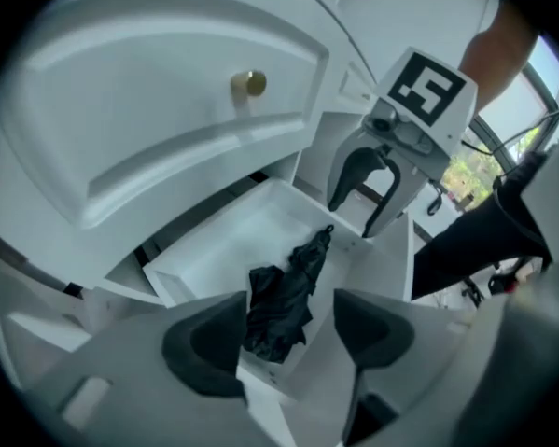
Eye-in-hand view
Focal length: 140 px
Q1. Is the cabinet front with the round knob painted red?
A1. No, it's white.

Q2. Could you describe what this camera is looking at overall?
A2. The camera looks past a pair of dark-tipped gripper jaws into an open white drawer holding a dark, folded fabric item. A white cabinet front with a round brass-coloured knob is above it, and a second gripper with a black-and-white square marker reaches in from the right. Part of a person and some bright windows can be seen in the background.

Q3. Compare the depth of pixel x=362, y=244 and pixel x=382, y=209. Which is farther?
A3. pixel x=362, y=244

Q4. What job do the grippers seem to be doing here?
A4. They seem to be putting a dark, folded fabric item into a drawer or taking it out.

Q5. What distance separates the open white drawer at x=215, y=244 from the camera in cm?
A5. 30.5

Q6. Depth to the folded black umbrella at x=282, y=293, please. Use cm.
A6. 23.6

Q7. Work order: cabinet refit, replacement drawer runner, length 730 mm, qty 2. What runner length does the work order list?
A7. The work order lists a runner length of 730 mm.

